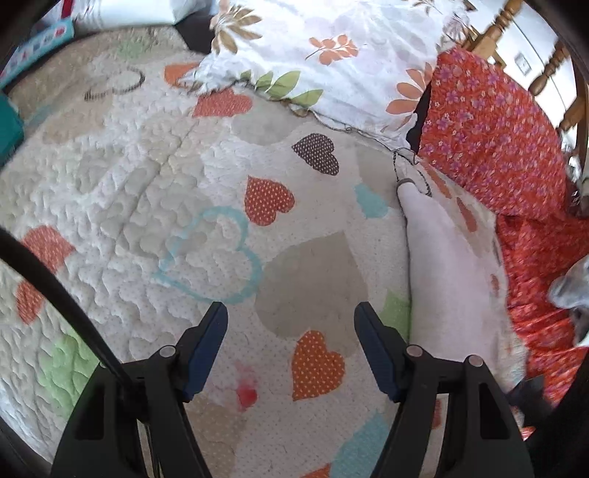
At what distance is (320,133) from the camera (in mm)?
315

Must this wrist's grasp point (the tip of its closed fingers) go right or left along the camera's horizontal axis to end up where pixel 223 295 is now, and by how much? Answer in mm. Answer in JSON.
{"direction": "left", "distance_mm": 55}

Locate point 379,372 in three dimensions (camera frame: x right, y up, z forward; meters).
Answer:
(0.035, -0.050, 0.075)

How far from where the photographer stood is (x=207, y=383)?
13.4 centimetres

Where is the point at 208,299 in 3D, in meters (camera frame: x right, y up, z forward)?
(-0.066, -0.043, 0.169)

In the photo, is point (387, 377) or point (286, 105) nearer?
point (387, 377)

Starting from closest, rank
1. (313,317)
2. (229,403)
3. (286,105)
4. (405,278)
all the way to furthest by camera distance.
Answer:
(229,403), (313,317), (405,278), (286,105)

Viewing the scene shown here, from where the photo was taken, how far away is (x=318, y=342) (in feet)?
0.60

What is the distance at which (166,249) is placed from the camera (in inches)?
6.80

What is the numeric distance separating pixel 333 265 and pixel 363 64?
1.046ft

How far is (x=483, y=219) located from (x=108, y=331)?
2.534 ft

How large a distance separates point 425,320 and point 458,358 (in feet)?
0.27

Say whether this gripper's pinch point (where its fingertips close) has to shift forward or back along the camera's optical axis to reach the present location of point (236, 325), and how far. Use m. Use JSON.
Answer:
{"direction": "forward", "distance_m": 0.037}

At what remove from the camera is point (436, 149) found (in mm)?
445

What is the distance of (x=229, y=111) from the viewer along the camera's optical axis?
0.27 metres

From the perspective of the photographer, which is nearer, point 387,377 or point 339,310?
point 387,377

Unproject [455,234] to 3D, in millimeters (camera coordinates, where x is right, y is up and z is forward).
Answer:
(278, 20, 311)

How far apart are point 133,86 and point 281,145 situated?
0.27 m

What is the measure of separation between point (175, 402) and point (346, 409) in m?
0.17

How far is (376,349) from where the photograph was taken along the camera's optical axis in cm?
8.3

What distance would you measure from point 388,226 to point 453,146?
38.0cm

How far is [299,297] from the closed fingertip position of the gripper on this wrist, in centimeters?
6.9

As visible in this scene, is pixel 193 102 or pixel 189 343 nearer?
pixel 189 343

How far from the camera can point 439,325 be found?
183 mm

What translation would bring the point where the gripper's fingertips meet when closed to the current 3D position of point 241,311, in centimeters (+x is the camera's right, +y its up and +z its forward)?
(-4.0, -1.9, 4.4)

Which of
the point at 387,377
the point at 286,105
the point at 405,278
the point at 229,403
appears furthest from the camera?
the point at 286,105

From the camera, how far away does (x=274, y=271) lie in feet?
0.67
